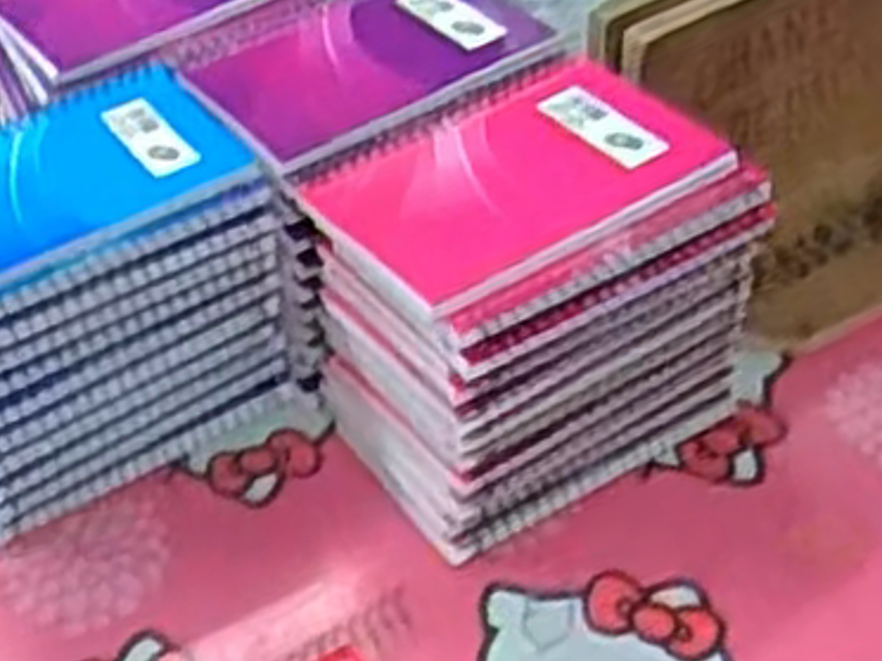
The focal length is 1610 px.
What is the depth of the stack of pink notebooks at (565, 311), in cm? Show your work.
Endpoints: (324, 399), (767, 178)
True span ≈ 18.3 cm
Span in pixels = √((767 − 324)² + (399 − 178)²) = 495 px
Distance = focal length × true span ÷ span in pixels = 1610 × 18.3 ÷ 495 = 59.5 cm
